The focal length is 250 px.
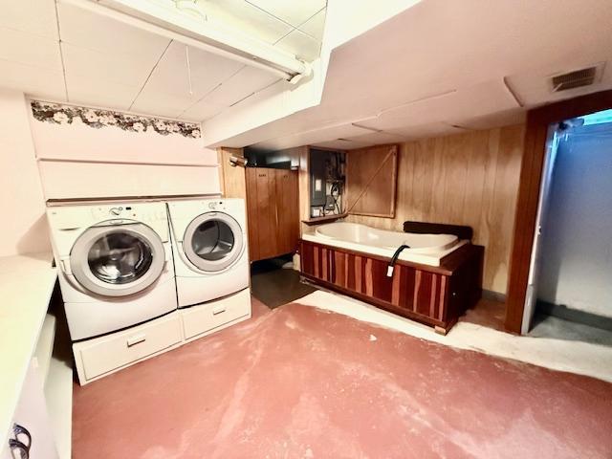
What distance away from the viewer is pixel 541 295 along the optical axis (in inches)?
96.2

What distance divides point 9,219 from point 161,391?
182 cm

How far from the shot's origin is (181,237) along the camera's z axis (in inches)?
75.9

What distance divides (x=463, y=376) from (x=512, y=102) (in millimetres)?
1851

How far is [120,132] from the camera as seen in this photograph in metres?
2.36

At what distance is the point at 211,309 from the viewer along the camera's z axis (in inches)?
85.0

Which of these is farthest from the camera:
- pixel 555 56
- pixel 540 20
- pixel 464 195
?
pixel 464 195

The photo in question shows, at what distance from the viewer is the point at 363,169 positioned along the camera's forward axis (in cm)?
371

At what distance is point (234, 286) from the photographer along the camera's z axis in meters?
2.28

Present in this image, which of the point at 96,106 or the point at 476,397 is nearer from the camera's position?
the point at 476,397

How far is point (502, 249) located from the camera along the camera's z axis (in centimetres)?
264

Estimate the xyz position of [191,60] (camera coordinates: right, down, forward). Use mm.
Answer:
(-642, -949, 1380)

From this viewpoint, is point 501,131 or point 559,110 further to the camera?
point 501,131

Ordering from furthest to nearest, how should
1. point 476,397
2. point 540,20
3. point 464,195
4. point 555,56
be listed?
point 464,195 > point 476,397 > point 555,56 > point 540,20

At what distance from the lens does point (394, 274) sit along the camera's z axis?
233 centimetres

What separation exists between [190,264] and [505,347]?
2.58m

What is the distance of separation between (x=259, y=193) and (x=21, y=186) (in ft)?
6.85

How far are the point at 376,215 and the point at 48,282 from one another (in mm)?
3378

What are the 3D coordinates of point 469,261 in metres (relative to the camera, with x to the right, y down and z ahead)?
(1.59, 0.31, 2.38)

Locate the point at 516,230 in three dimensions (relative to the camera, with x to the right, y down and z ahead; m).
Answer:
(1.68, 0.01, 1.95)

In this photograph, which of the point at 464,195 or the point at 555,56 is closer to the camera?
the point at 555,56

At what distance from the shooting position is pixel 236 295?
231 cm

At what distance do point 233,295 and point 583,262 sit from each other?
3202 mm
